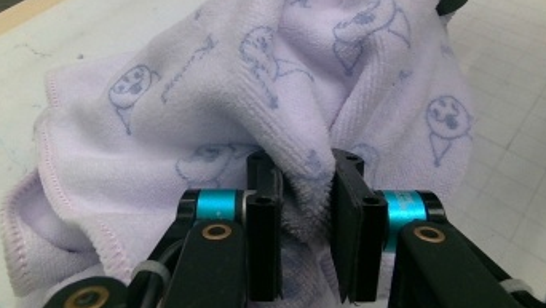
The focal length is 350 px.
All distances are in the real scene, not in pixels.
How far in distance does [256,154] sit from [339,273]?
0.145 feet

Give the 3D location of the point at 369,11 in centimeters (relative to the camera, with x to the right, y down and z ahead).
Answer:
(3.3, -4.9, 12.1)

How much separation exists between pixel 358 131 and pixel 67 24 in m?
0.33

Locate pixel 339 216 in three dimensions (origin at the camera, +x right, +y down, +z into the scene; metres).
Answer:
(0.017, 0.016, 0.091)

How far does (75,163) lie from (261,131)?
0.09 meters

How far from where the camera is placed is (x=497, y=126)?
0.23 meters

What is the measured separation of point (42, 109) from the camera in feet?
0.87

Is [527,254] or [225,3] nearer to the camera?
[225,3]

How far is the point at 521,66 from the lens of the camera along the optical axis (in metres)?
0.27

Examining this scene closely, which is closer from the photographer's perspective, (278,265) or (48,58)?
(278,265)

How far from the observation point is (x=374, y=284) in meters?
0.08

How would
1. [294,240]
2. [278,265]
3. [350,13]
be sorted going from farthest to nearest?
[350,13]
[294,240]
[278,265]

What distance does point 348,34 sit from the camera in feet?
0.39

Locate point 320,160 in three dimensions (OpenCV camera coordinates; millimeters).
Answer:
(13, 2, 96)

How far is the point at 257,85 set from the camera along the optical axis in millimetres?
96

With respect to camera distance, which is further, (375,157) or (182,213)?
(375,157)

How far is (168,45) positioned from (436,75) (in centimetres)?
10.4

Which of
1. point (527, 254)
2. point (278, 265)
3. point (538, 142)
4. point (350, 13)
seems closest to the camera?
point (278, 265)

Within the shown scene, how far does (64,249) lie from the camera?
139 mm

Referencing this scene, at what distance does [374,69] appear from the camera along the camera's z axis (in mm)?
114

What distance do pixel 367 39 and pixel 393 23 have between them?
0.036 feet

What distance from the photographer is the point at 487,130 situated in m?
0.23

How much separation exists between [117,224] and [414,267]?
0.09 metres
